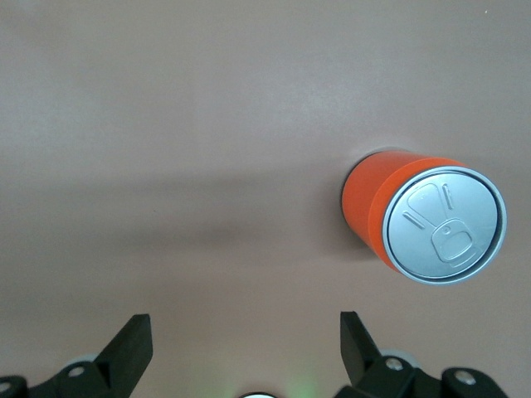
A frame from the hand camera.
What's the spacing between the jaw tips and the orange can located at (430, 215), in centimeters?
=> 34.4
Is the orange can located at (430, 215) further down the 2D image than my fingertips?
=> no
